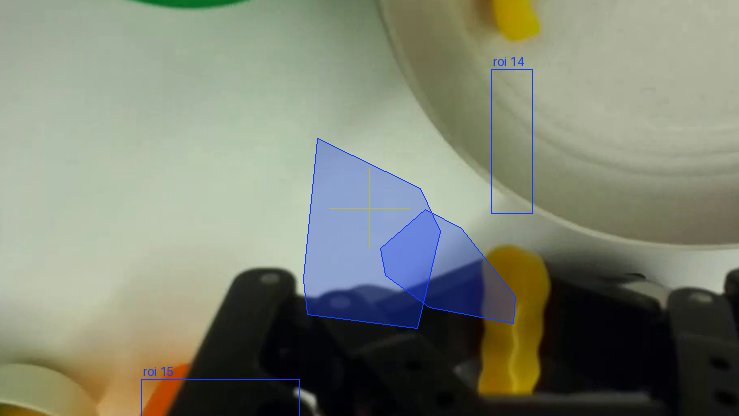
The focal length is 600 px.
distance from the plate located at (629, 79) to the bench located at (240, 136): 141mm
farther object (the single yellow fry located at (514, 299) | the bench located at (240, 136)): the bench
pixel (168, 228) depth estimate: 244mm
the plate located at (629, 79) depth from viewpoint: 208mm
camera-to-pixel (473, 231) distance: 253mm
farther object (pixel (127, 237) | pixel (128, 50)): pixel (127, 237)
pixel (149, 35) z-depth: 197mm
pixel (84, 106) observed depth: 210mm
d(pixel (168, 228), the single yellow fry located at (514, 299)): 156mm
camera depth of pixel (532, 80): 204mm
